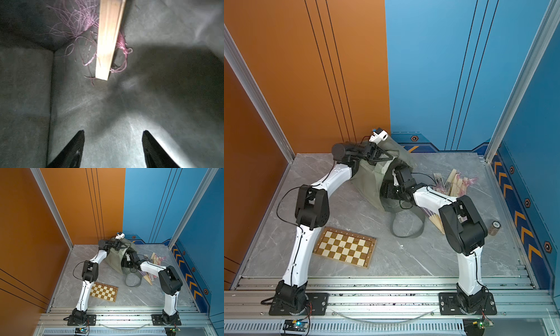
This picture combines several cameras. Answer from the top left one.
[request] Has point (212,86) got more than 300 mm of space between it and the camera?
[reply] no
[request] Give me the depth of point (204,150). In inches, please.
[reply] 4.4 in
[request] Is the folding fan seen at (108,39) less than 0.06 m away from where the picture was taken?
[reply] no
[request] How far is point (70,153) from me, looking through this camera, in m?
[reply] 0.068 m
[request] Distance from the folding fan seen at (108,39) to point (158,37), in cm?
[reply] 9.0 cm
